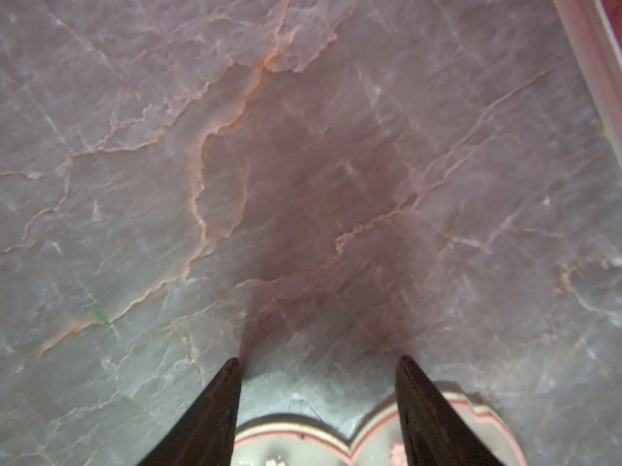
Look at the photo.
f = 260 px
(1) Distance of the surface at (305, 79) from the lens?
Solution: about 0.093 m
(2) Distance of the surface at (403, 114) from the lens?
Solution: about 0.091 m
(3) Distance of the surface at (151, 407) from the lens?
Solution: about 0.104 m
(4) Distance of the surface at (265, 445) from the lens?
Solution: about 0.101 m
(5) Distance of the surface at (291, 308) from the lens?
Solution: about 0.098 m
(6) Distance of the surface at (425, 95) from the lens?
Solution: about 0.091 m
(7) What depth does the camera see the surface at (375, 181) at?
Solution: about 0.094 m
